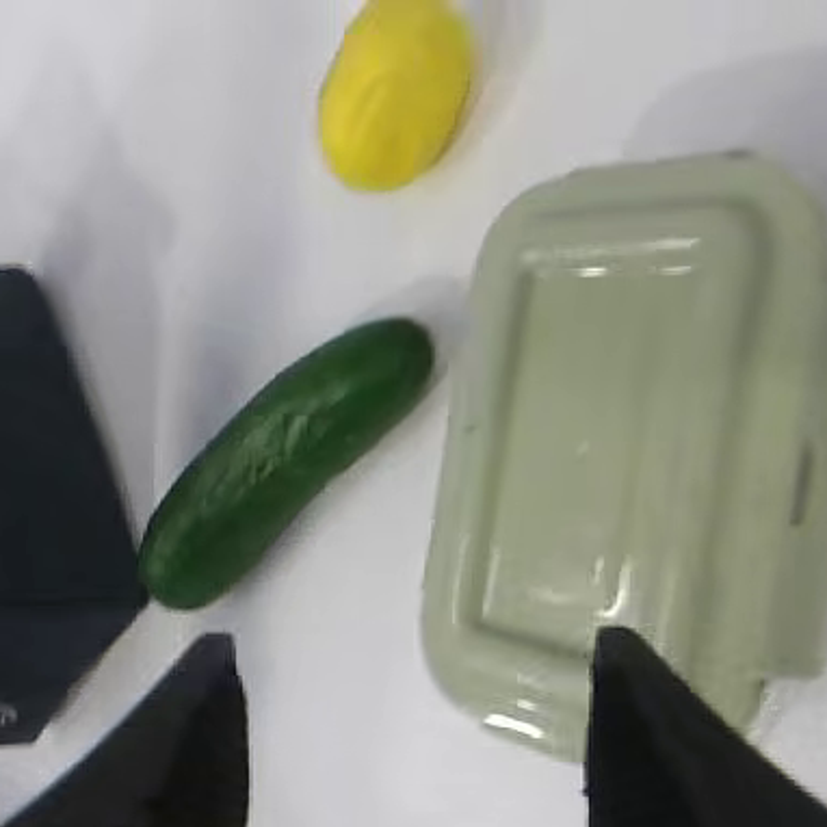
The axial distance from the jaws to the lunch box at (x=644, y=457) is 12 cm.
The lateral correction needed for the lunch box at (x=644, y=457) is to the right.
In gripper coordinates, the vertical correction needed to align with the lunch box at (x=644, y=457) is 2 cm down.
